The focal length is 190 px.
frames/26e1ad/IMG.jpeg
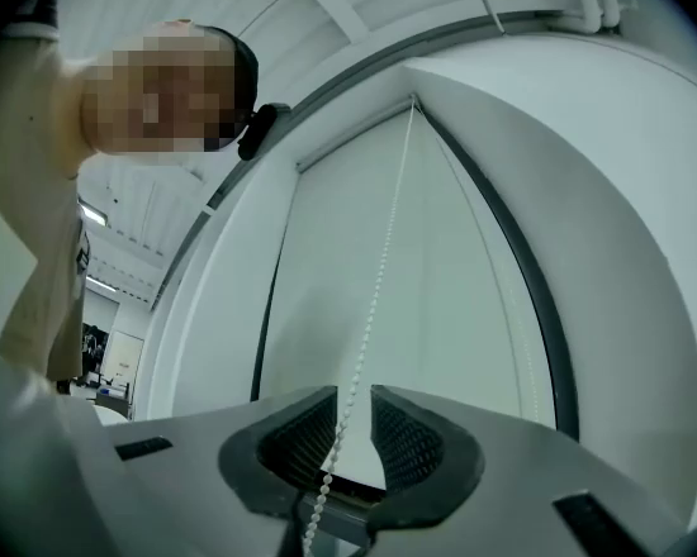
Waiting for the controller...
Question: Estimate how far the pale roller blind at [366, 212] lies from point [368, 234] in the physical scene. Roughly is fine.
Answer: ~98 mm

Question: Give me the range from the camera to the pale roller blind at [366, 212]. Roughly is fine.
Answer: ~600 mm

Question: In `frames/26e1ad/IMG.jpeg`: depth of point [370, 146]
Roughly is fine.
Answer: ~786 mm

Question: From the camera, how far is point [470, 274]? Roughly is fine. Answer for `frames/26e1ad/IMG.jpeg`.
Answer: ~345 mm

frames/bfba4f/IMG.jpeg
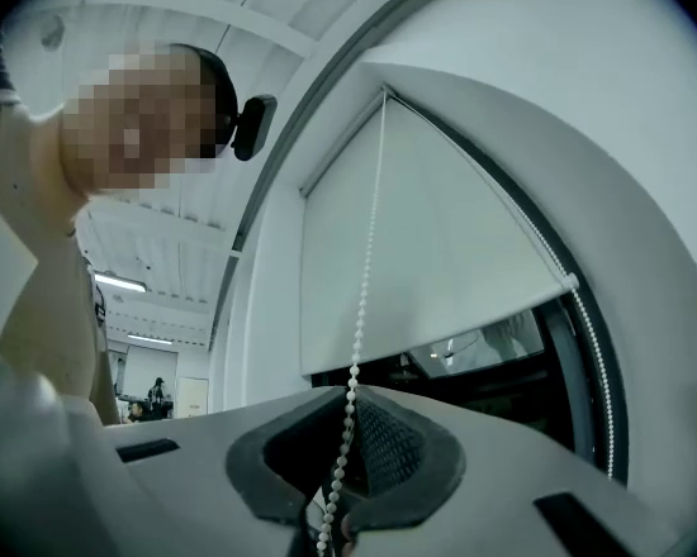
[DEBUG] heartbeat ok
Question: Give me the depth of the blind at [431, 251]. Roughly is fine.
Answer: ~425 mm

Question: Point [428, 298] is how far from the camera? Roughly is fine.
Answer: ~404 mm

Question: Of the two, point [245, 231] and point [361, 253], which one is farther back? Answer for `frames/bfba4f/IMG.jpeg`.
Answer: point [245, 231]

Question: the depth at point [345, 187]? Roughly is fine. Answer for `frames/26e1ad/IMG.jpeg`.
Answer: ~738 mm

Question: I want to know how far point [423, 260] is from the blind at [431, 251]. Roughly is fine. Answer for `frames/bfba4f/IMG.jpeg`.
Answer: ~27 mm

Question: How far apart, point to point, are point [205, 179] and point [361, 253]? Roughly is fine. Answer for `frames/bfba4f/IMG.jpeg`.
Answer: ~1495 mm

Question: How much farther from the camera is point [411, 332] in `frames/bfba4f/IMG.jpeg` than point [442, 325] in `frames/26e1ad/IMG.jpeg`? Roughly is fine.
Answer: 80 mm

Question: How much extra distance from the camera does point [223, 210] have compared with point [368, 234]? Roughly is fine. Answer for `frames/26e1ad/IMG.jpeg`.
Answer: ~888 mm

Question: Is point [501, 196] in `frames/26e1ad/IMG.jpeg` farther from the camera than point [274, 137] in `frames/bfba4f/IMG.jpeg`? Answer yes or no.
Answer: no

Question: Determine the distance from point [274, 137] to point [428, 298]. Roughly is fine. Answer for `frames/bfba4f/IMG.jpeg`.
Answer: ~1208 mm

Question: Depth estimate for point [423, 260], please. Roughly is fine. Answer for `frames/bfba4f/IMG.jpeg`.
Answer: ~436 mm

